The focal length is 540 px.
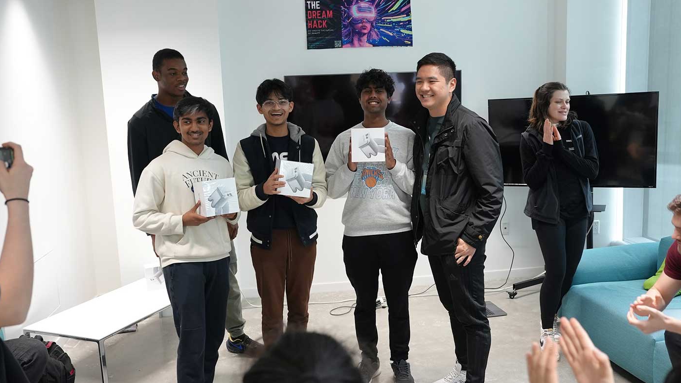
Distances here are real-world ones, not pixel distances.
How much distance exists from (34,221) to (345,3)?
2662mm

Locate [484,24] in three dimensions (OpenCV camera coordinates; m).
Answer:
(1.16, -1.35, 4.33)

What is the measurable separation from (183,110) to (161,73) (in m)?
0.50

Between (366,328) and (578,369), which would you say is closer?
(578,369)

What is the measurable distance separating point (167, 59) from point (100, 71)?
1651mm

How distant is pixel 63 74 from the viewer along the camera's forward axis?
389 centimetres

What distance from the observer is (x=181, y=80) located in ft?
9.19

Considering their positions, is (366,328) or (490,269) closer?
(366,328)

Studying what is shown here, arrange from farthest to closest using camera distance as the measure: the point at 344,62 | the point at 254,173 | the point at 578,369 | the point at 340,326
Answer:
the point at 344,62, the point at 340,326, the point at 254,173, the point at 578,369

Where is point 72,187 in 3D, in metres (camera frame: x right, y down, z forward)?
(-1.94, -0.03, 3.88)

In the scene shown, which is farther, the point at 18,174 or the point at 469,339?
the point at 469,339

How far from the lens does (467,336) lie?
2478mm

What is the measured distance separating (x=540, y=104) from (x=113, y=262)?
3402mm

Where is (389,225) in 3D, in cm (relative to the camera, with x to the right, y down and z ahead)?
(24, 17, 261)

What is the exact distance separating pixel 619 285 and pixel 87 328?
3.07 metres

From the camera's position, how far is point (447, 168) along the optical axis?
7.98 feet

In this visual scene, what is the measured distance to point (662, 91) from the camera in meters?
4.11

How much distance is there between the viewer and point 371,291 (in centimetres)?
273

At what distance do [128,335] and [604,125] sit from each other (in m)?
3.65

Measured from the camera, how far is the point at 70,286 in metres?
3.75

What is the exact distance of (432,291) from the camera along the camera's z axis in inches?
172

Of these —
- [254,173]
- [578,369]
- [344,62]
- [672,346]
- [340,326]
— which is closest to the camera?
[578,369]

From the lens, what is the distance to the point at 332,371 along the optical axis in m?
0.84
